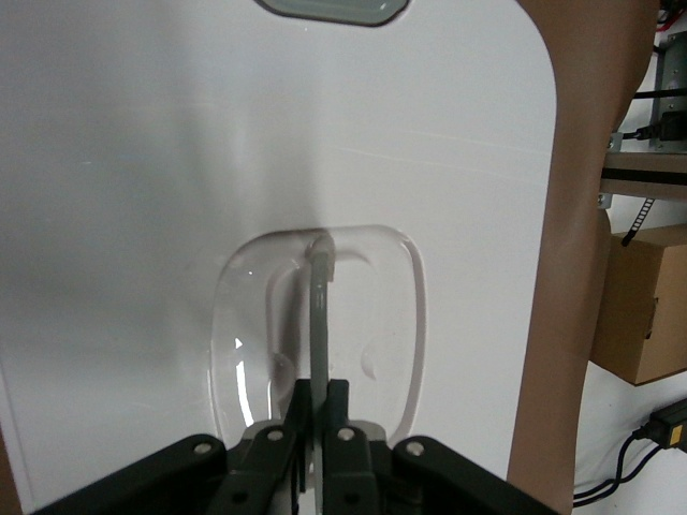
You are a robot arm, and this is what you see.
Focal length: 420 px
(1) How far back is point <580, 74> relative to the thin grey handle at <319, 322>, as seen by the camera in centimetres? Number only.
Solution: 23.2
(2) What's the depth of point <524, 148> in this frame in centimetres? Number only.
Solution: 20.2
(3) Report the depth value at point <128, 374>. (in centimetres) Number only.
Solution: 15.7
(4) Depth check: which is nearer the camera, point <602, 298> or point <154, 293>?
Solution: point <154, 293>
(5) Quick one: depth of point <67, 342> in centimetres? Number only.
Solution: 14.6
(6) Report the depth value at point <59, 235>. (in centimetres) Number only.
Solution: 13.6
